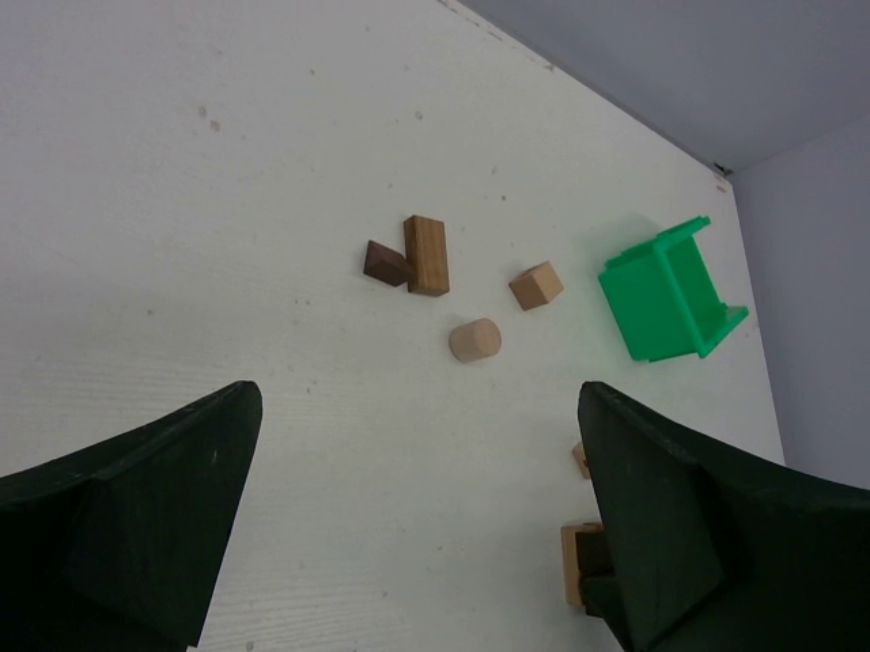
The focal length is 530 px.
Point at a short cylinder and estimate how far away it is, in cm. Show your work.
Pixel: (477, 341)
Opposite edges: (449, 347), (499, 334)
Span in the image = √((499 - 449)² + (347 - 334)²) = 52 px
Physical span ≈ 4.0 cm
Depth = focal length · physical span / span in the image = 530 · 4.0 / 52 = 40.8 cm
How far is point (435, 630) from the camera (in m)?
0.35
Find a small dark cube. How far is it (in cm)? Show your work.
Pixel: (385, 262)
Opposite edges: (366, 256), (413, 276)
Span in the image = √((413 - 366)² + (276 - 256)²) = 51 px
Physical span ≈ 3.6 cm
Depth = focal length · physical span / span in the image = 530 · 3.6 / 51 = 37.4 cm
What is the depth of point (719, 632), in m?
0.07
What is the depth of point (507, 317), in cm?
46.4
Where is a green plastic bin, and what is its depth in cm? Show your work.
Pixel: (668, 291)
Opposite edges: (649, 239), (700, 358)
Span in the image = √((700 - 649)² + (358 - 239)²) = 129 px
Physical span ≈ 12.5 cm
Depth = focal length · physical span / span in the image = 530 · 12.5 / 129 = 51.4 cm
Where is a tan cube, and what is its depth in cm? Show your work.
Pixel: (537, 285)
Opposite edges: (515, 298), (557, 276)
Span in the image = √((557 - 515)² + (298 - 276)²) = 47 px
Physical span ≈ 4.1 cm
Depth = focal length · physical span / span in the image = 530 · 4.1 / 47 = 46.2 cm
